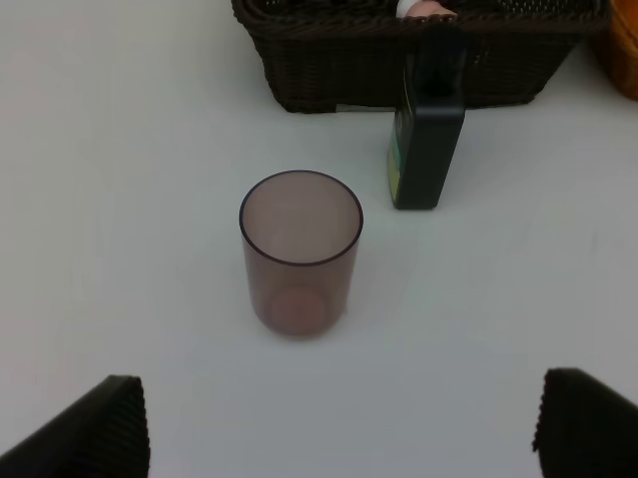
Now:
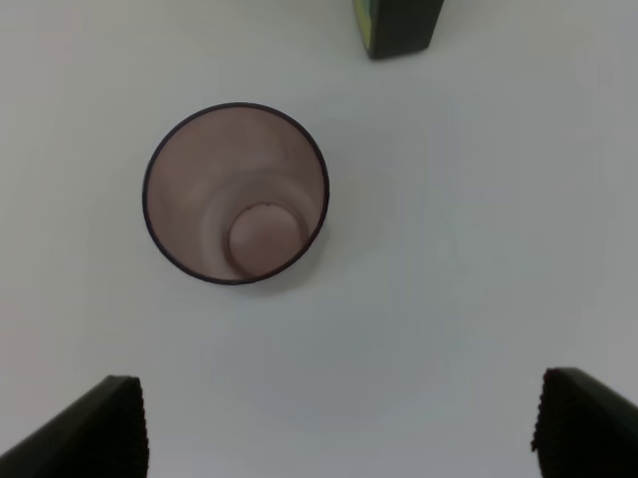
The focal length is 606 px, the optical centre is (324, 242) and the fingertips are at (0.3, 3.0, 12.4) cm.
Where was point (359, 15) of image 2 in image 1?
[390, 176]
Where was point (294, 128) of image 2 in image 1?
[352, 198]
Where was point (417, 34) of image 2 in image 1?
[429, 191]
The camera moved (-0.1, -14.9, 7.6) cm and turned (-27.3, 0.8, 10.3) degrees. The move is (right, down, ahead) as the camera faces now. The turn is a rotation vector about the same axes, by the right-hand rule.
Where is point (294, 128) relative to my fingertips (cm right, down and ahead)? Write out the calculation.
Same point in image 1: (352, 198)
Lens distortion: small
With the camera's turn undone = (352, 198) rotated by (27.3, -0.8, -10.3) degrees = (308, -131)
Parallax in y = -131 - 128 = -259 px
Pixels from centre = -131 - 242 = -373 px
Depth = (focal length * move down - pixels from centre * move ahead) / parallax = (606 * (-14.9) - (-373) * 7.6) / (-259) = (-9029.4 - (-2834.8)) / (-259) = -6194.6 / (-259) = 23.9 cm
Right of the camera = (x - centre x) * depth / focal length = (294 - 324) * 23.9 / 606 = -1.2 cm
Down from the camera = (y - centre y) * depth / focal length = (128 - 242) * 23.9 / 606 = -4.5 cm
Offset = (right, down, depth) - fingertips = (-1.2, -4.5, 23.9) - (0.3, 3.0, 12.4) = (-1.5, -7.5, 11.5) cm
Between the fingers? no
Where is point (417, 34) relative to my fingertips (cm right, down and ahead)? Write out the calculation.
Same point in image 1: (429, 191)
Lens distortion: small
With the camera's turn undone = (429, 191) rotated by (27.3, -0.8, -10.3) degrees = (396, -159)
Parallax in y = -159 - 34 = -193 px
Pixels from centre = -159 - 242 = -401 px
Depth = (focal length * move down - pixels from centre * move ahead) / parallax = (606 * (-14.9) - (-401) * 7.6) / (-193) = (-9029.4 - (-3047.6)) / (-193) = -5981.8 / (-193) = 31.0 cm
Right of the camera = (x - centre x) * depth / focal length = (417 - 324) * 31.0 / 606 = 4.8 cm
Down from the camera = (y - centre y) * depth / focal length = (34 - 242) * 31.0 / 606 = -10.6 cm
Offset = (right, down, depth) - fingertips = (4.8, -10.6, 31.0) - (0.3, 3.0, 12.4) = (4.5, -13.6, 18.6) cm
Between the fingers? no
